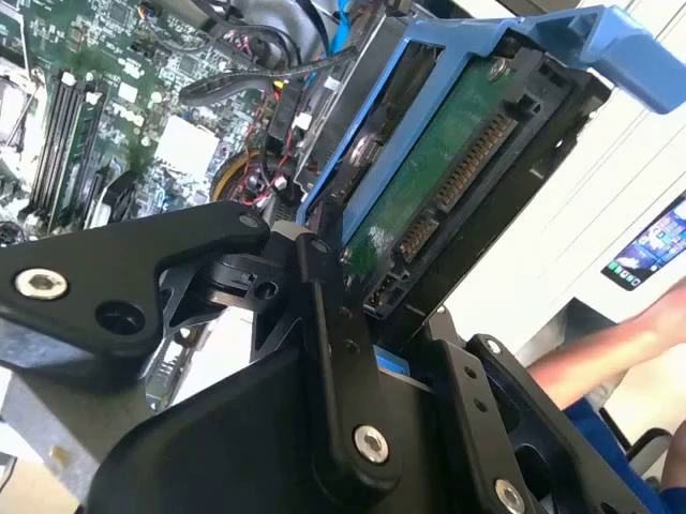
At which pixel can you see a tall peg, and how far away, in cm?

not visible

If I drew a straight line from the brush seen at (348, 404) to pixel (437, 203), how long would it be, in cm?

not in view

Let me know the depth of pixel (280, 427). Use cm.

6.9 cm

